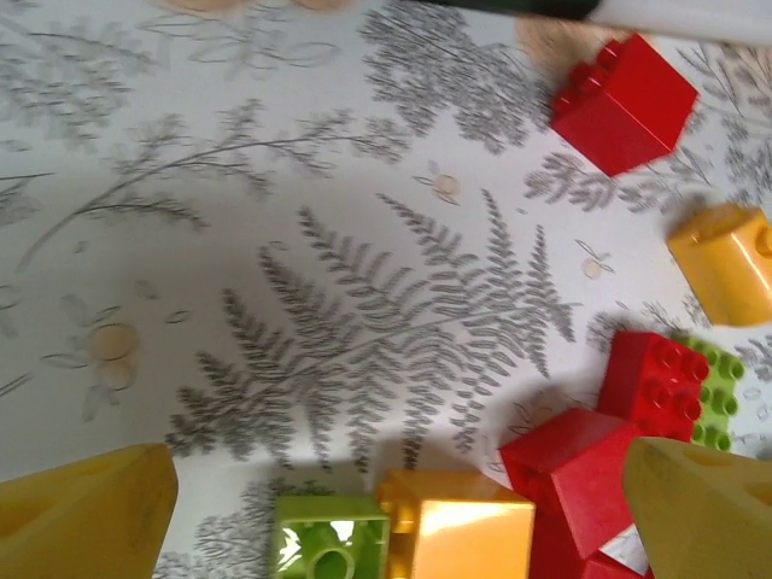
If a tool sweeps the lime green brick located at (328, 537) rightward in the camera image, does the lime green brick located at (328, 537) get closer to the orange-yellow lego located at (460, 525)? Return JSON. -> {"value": "yes"}
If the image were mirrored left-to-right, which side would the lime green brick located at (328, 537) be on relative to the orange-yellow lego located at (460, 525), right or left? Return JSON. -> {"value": "right"}
